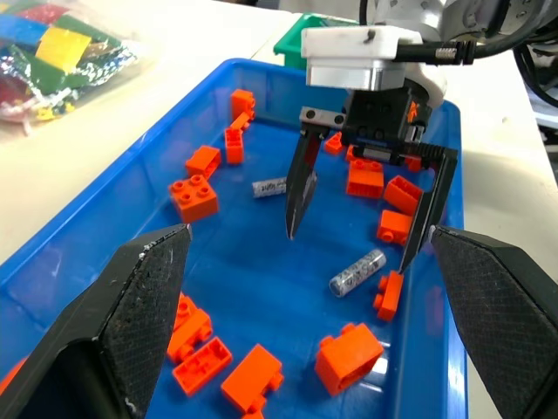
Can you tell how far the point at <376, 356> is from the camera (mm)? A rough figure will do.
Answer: 183 millimeters.
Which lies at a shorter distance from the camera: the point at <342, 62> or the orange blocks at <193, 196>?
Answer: The point at <342, 62>.
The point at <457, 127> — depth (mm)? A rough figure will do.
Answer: 298 millimeters.
